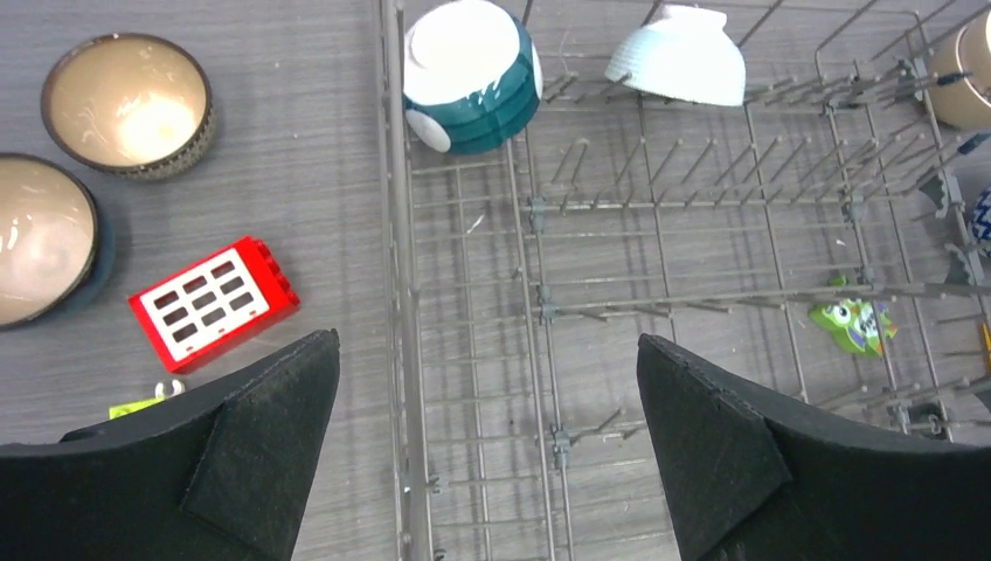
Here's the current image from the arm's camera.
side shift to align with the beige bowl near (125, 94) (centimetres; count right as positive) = -29.0
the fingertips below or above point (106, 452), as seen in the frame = above
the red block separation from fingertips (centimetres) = 29.7
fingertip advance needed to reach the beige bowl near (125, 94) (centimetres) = 28.6
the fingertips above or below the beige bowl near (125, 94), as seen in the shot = below
